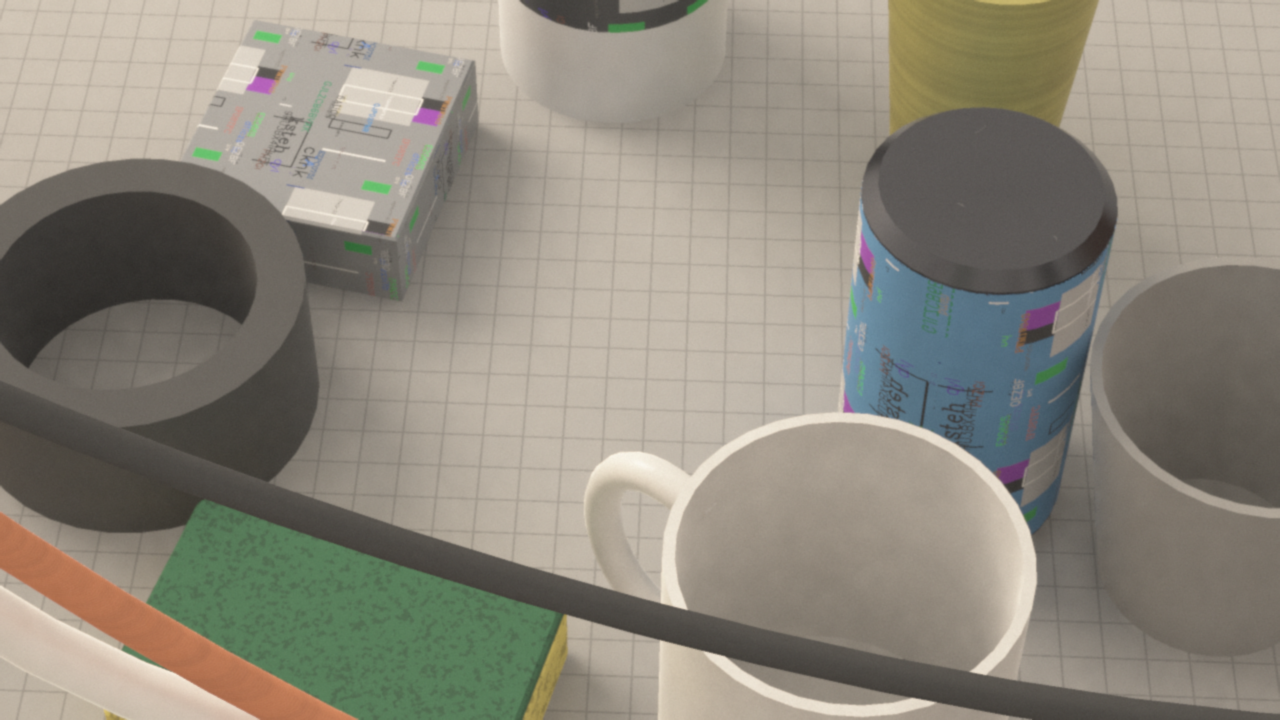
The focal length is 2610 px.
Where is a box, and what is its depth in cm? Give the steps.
Position in the image: (343, 146)
Opposite edges: (213, 96), (446, 195)
Span in the image = √((446 - 213)² + (195 - 96)²) = 253 px
True span ≈ 7.9 cm
Distance from the camera = focal length · true span / span in the image = 2610 · 7.9 / 253 = 81.5 cm
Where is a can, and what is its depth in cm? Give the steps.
Position in the image: (980, 289)
Opposite edges: (851, 286), (1091, 337)
Span in the image = √((1091 - 851)² + (337 - 286)²) = 245 px
True span ≈ 6.4 cm
Distance from the camera = focal length · true span / span in the image = 2610 · 6.4 / 245 = 68.2 cm
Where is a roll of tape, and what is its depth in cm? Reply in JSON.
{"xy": [143, 255], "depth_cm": 79.0}
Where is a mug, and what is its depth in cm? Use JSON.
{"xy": [826, 562], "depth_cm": 69.5}
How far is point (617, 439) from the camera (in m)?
0.771
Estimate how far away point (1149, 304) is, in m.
0.706
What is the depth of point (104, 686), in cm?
42.8
